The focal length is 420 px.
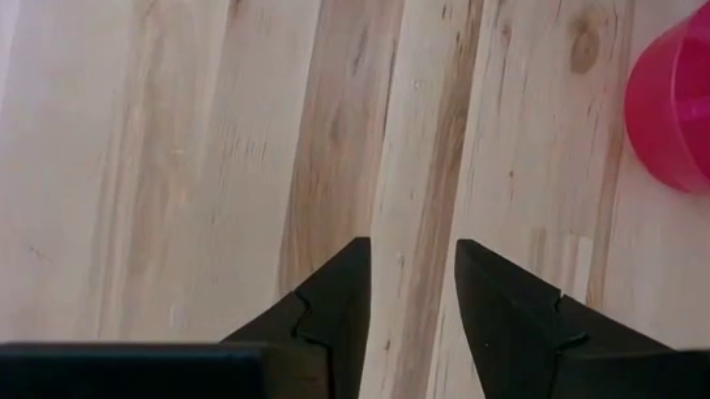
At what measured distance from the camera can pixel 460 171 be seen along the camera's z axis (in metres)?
0.227

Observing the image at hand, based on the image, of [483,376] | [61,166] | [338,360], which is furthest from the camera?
[61,166]

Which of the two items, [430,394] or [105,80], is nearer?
[105,80]

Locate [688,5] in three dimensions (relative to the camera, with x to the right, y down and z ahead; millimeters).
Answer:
(205, -119, 243)

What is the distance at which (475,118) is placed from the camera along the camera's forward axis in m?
0.228

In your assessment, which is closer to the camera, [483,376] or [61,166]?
[483,376]

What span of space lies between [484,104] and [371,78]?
0.064m

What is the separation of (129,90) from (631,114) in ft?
0.879

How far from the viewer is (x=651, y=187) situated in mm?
241

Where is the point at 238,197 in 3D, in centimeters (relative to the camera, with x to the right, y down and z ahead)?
(-5.8, -0.1, 21.3)

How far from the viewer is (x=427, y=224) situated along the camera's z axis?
0.738 feet

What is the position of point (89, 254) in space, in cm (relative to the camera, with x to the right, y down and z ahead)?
(-12.5, 2.6, 20.5)

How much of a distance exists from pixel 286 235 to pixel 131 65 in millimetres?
111

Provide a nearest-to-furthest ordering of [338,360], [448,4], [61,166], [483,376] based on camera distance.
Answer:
[338,360] → [483,376] → [61,166] → [448,4]

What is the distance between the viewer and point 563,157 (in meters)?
0.234

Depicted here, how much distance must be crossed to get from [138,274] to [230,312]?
4.7cm

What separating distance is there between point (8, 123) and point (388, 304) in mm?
199

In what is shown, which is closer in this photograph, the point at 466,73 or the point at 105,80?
the point at 105,80

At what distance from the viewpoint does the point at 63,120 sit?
0.668ft

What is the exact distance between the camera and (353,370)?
0.250ft

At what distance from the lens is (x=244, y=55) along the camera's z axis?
0.213m

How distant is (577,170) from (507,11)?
9.9 cm

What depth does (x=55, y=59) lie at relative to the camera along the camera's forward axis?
20.3cm
